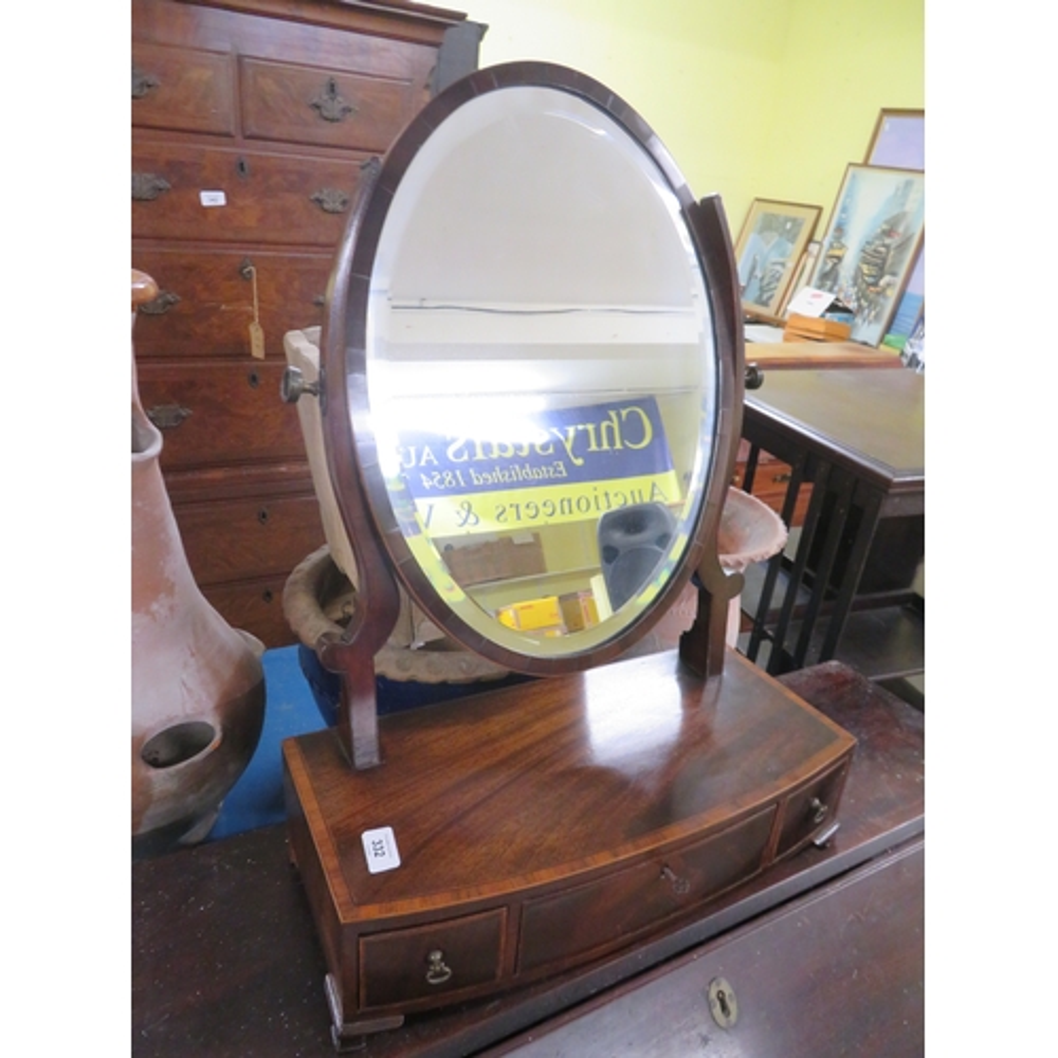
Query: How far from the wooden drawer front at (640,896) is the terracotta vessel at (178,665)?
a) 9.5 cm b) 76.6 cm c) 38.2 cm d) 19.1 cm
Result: c)
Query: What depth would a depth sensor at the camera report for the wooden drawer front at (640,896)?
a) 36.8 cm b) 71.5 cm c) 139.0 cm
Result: b)
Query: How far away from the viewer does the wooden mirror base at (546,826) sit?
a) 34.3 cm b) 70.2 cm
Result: b)
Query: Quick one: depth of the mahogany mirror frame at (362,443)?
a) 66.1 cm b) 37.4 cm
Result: a)
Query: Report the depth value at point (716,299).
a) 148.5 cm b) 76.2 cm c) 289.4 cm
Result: b)
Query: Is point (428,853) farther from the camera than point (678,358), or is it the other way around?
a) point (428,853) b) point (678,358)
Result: b)
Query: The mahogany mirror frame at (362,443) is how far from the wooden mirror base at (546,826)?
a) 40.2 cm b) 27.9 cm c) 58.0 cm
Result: b)
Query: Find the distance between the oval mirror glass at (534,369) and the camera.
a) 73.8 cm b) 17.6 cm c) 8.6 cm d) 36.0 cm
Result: a)
